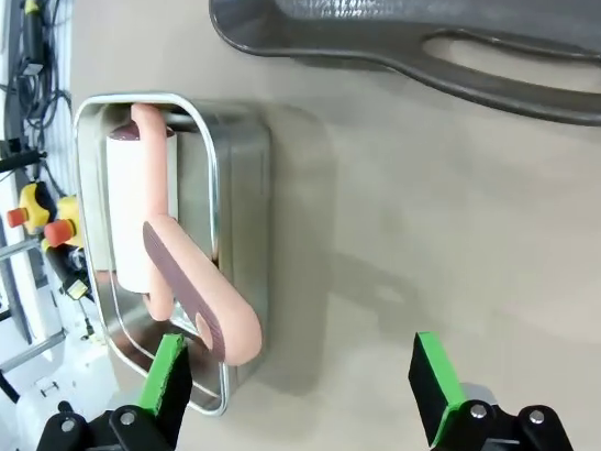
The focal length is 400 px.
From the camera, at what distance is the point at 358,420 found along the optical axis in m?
0.230

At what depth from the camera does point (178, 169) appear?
9.93 inches

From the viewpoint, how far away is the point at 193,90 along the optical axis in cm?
23.0

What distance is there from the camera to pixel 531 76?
0.134 m

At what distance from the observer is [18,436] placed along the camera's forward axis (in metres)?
0.465

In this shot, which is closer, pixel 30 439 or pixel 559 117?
pixel 559 117

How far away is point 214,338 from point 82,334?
27.24 inches

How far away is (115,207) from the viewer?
0.762 ft

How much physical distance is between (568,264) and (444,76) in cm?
9.6

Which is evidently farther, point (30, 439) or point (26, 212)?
point (26, 212)

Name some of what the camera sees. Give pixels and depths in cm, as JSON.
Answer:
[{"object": "pink handle", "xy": [191, 289], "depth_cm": 15.2}]

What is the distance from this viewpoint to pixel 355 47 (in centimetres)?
14.7

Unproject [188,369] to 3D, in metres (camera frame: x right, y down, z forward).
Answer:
(-0.040, 0.051, 0.132)

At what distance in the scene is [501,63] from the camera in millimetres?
139

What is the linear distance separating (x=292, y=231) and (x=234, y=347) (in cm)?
9.6

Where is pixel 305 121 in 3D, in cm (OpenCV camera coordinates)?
(0.3, -5.2, 19.5)

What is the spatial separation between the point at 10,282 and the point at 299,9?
3.706ft

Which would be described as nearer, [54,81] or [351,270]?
[351,270]
